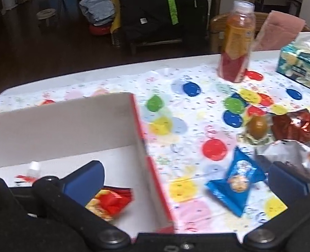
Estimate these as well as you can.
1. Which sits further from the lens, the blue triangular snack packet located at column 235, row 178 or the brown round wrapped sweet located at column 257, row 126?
brown round wrapped sweet
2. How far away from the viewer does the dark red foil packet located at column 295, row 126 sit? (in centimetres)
39.2
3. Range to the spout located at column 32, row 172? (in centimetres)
37.0
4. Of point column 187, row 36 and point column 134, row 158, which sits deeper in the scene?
point column 187, row 36
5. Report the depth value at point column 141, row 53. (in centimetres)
211.2
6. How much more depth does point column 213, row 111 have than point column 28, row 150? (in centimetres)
10.4
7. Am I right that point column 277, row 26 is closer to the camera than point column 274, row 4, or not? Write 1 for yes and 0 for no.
1
